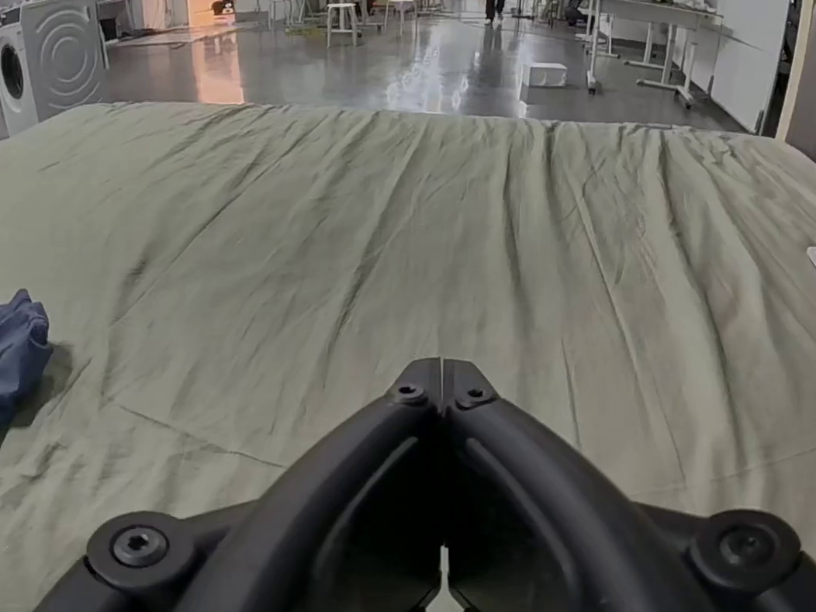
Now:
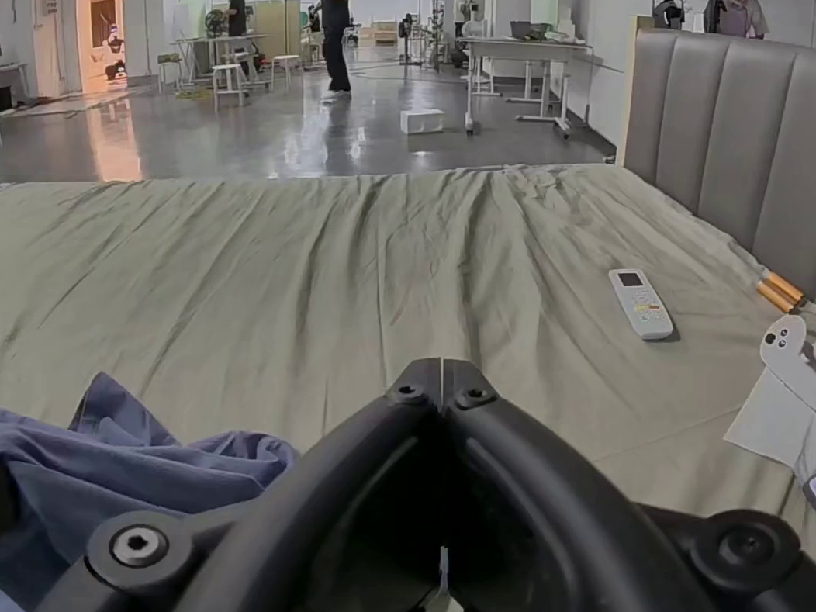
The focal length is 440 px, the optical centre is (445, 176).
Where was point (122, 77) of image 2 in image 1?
[230, 12]
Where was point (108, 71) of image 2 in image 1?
[215, 7]
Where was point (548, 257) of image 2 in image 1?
[748, 227]
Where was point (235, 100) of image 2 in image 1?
[348, 39]
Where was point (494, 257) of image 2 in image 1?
[698, 220]
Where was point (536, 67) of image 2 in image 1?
[658, 32]
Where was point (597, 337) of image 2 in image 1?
[813, 314]
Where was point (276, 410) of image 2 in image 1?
[511, 379]
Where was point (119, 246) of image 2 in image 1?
[266, 170]
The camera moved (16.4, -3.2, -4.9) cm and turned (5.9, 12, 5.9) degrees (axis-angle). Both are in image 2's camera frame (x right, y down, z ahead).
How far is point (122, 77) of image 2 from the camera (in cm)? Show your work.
Same point in image 1: (230, 12)
Lens distortion: too large to triangulate
Depth ≈ 597.3 cm
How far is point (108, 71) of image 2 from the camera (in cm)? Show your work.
Same point in image 1: (215, 7)
Lens distortion: too large to triangulate
Depth ≈ 586.5 cm
